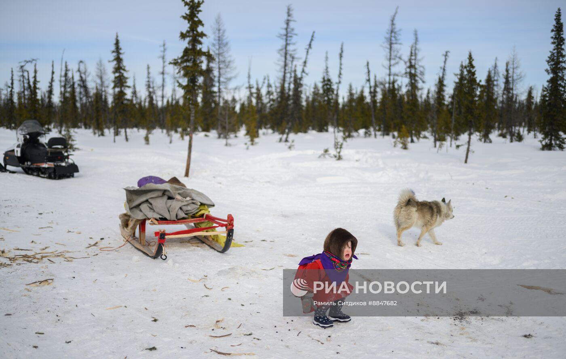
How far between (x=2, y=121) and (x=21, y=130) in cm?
4993

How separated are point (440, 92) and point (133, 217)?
39.4 m

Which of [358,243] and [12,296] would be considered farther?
[358,243]

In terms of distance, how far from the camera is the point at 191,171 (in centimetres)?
2055

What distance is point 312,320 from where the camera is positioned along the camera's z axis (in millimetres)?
4430

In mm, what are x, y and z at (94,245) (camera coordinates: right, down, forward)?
(-3889, 1362, 6941)

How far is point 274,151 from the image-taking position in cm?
2866

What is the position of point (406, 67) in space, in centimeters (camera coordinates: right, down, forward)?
(1341, -1212, 3634)

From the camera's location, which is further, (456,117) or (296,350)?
(456,117)

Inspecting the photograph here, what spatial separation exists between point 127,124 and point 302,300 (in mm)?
56591

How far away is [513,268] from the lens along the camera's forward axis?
6.61 m

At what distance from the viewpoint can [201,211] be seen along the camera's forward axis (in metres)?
7.19

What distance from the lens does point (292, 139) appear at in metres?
40.4

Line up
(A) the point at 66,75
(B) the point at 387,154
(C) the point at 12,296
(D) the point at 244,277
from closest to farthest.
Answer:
(C) the point at 12,296
(D) the point at 244,277
(B) the point at 387,154
(A) the point at 66,75

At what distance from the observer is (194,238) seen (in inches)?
311

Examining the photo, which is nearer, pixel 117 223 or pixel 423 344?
pixel 423 344

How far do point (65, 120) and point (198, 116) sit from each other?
22636mm

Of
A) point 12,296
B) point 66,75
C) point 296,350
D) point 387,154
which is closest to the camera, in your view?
point 296,350

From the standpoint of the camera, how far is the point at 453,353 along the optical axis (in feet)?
12.1

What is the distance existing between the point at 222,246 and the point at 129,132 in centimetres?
5022

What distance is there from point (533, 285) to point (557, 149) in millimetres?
28839

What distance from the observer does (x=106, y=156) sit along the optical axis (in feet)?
82.5

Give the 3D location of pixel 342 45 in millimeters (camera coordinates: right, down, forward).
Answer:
(7202, -16273, 40844)
